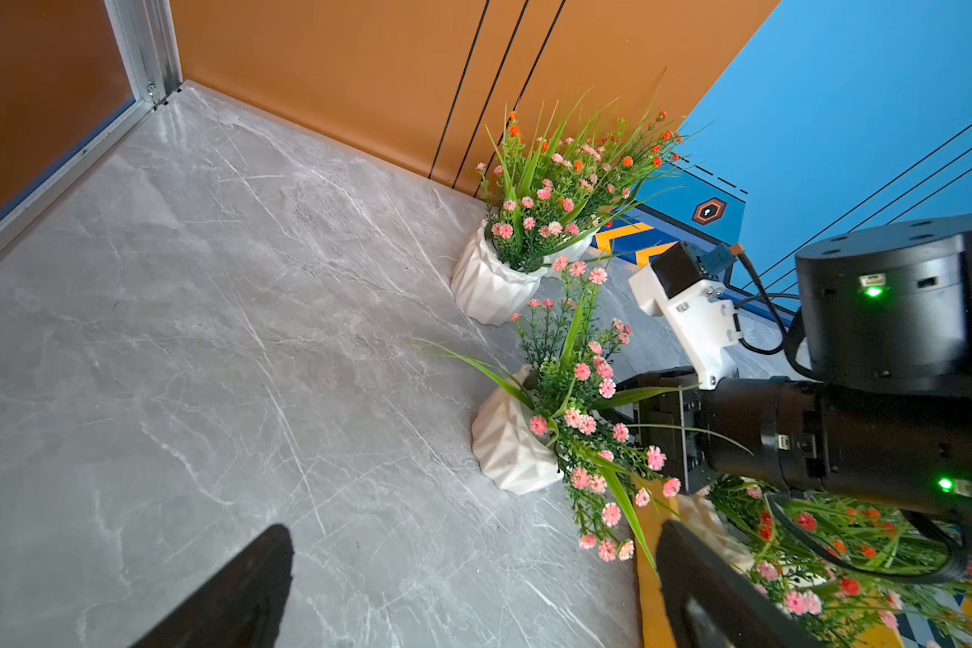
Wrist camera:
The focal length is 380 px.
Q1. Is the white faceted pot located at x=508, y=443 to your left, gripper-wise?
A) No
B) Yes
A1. A) No

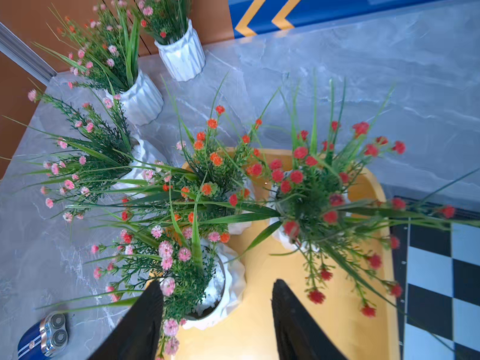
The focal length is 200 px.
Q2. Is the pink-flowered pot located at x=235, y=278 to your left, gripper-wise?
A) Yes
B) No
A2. B) No

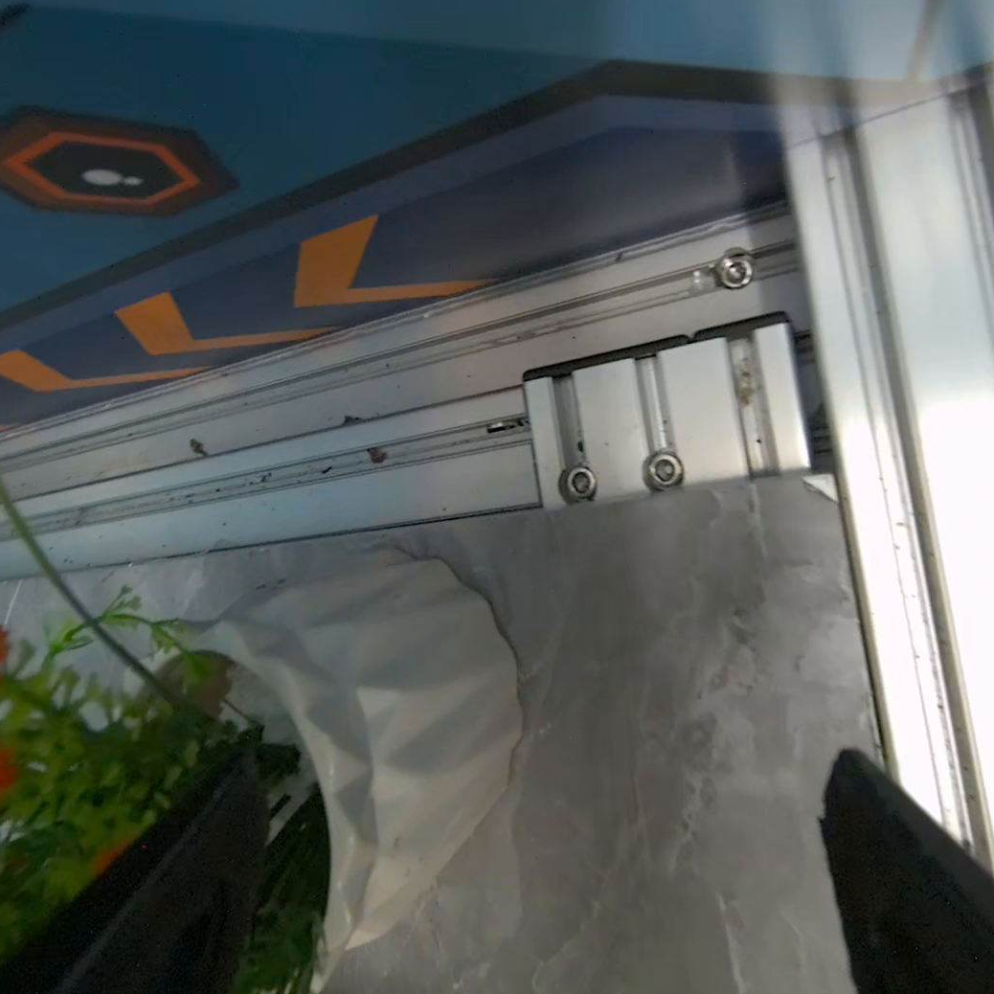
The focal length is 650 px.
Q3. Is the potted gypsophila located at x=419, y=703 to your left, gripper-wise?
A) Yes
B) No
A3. A) Yes

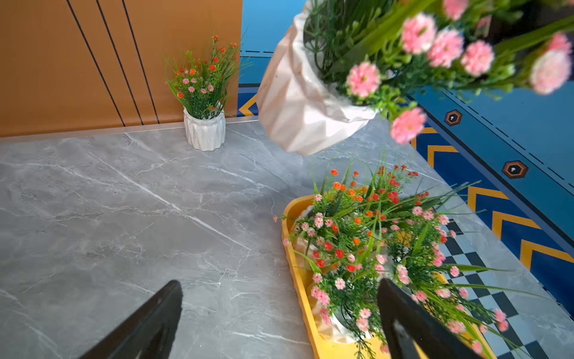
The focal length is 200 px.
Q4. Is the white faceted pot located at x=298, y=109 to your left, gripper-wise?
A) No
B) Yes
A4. A) No

